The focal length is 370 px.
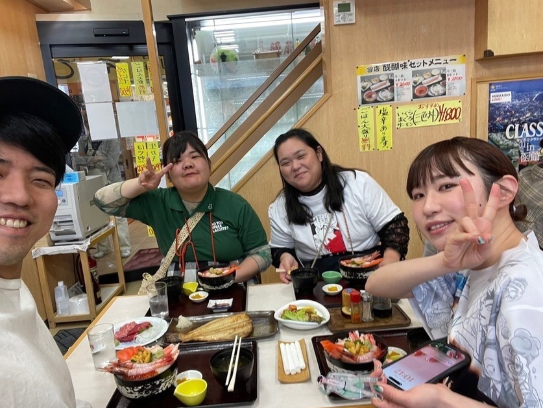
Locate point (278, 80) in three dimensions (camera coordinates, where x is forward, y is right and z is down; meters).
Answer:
(4.52, 0.08, -1.50)

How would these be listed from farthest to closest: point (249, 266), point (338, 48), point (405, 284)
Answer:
point (338, 48)
point (249, 266)
point (405, 284)

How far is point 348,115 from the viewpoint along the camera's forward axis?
301cm

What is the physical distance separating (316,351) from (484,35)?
273cm

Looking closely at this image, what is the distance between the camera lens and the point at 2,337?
77 cm

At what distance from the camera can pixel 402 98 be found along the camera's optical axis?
2962 millimetres

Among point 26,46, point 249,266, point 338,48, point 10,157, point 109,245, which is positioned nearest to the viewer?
point 10,157

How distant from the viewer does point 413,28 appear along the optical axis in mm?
2892

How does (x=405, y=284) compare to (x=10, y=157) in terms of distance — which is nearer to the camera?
(x=10, y=157)

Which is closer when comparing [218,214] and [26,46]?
[218,214]

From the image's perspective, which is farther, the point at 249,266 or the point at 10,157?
the point at 249,266

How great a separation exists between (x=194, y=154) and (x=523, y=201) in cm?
171

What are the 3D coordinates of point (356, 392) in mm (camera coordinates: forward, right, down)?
(1000, 228, 506)

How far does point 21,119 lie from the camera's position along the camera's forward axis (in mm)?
937

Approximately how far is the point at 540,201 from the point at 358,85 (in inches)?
63.8

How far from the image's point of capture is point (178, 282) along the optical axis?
1718 mm

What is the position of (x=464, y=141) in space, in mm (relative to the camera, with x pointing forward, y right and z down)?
(1081, 554, -180)

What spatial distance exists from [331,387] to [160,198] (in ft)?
5.13

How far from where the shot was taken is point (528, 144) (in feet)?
9.95

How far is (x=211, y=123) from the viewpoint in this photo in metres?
4.58

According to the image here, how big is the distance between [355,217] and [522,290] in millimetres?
1324

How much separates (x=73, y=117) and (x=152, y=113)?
3.13 metres

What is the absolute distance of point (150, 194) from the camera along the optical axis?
2222mm
